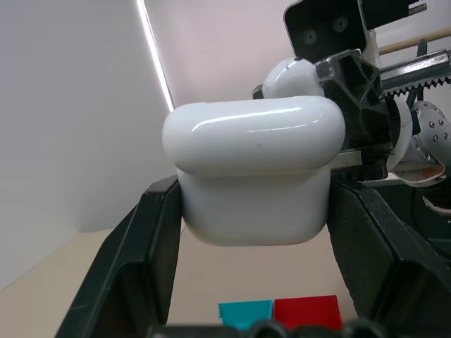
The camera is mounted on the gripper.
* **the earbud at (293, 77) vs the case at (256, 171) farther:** earbud
